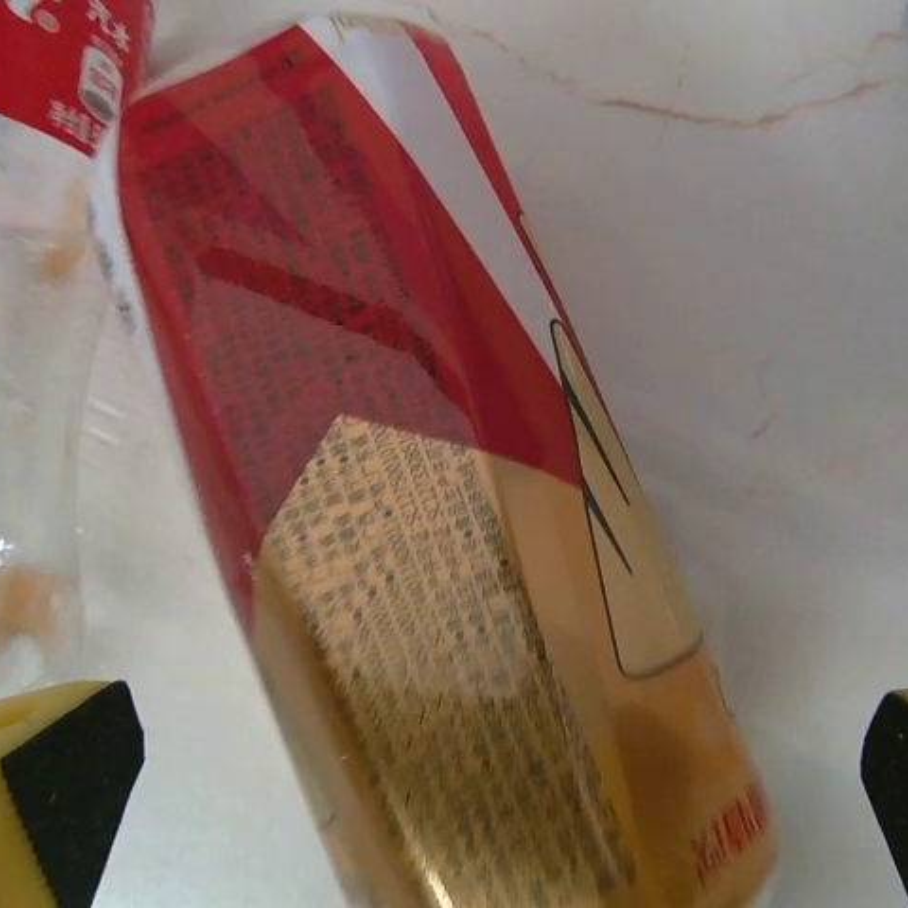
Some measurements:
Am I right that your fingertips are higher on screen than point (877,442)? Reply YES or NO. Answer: NO
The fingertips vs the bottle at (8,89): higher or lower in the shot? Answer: lower
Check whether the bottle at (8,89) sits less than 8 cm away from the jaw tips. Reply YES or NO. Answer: NO
